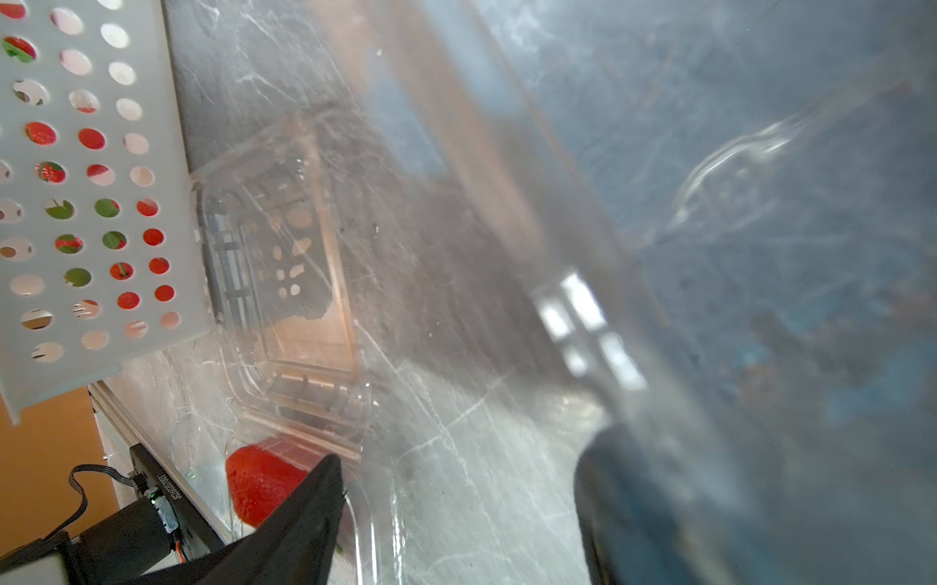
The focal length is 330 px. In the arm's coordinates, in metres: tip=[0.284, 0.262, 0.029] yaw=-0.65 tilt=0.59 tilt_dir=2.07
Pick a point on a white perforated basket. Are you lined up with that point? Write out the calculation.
White perforated basket: pixel (102, 271)
Where the gripper would land: (491, 434)
Error right in the picture ~ -0.190 m
Error up in the picture ~ 0.039 m
Picture right, in the arm's axes = (cos(yaw), sin(yaw)) = (cos(-0.65), sin(-0.65)) = (0.796, -0.605)
Picture up, in the arm's axes = (-sin(yaw), cos(yaw)) = (0.605, 0.796)
Move = error right * picture right + error up * picture up = -0.190 * (0.796, -0.605) + 0.039 * (0.605, 0.796) = (-0.128, 0.146) m
Goal = tip + move = (0.284, 0.262) + (-0.128, 0.146) = (0.156, 0.408) m
Distance to move = sqrt((-0.128)**2 + 0.146**2) = 0.194 m
Lined up (within 0.02 m)? 0.194 >= 0.02, so no
